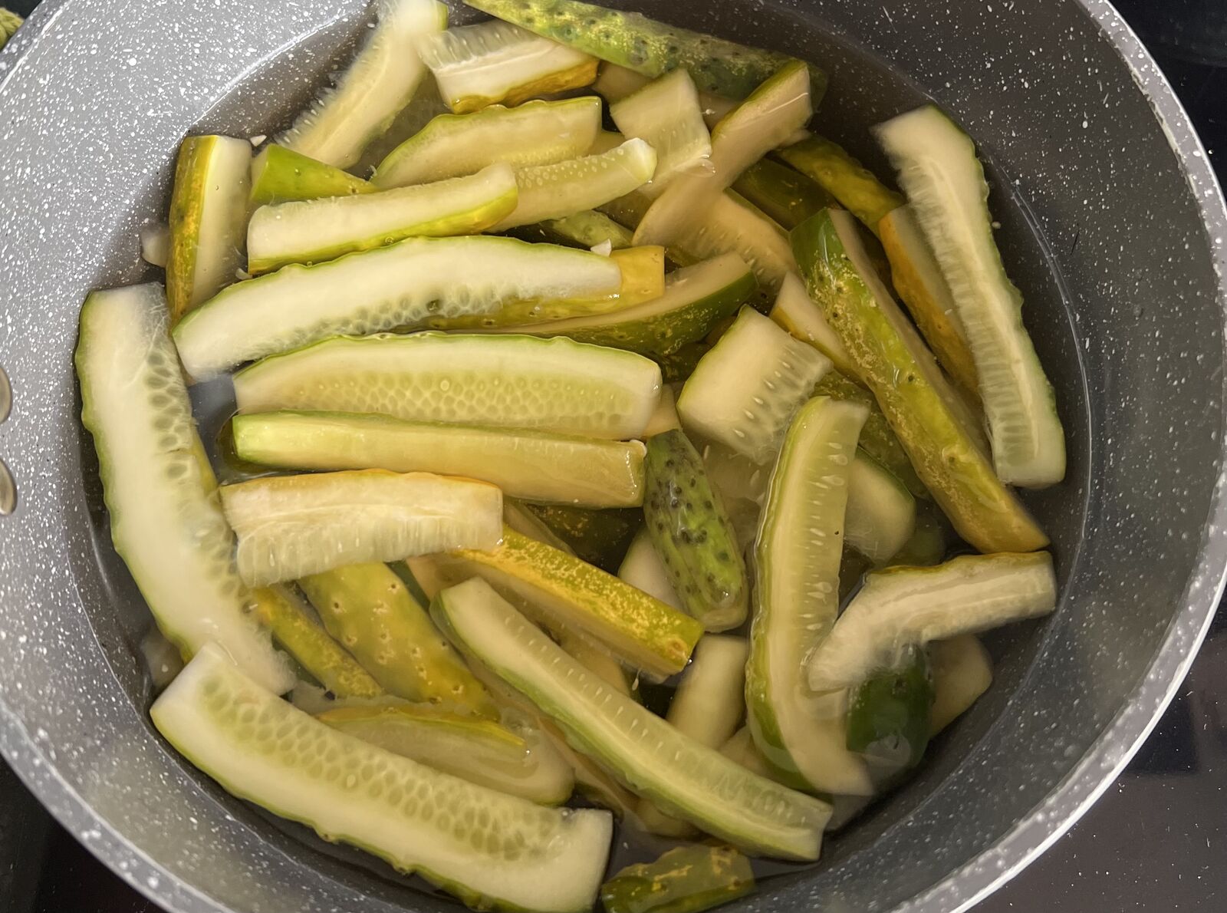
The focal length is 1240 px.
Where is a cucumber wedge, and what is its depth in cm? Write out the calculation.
Location: (380, 296)
Opposite edges: (175, 333), (609, 259)
Span in the image = √((609 - 175)² + (333 - 259)²) = 440 px
True span ≈ 9.0 cm
Depth = focal length · true span / span in the image = 1240 · 9.0 / 440 = 25.4 cm
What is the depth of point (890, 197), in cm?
27.5
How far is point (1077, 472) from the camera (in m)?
0.257
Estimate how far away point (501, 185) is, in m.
0.257
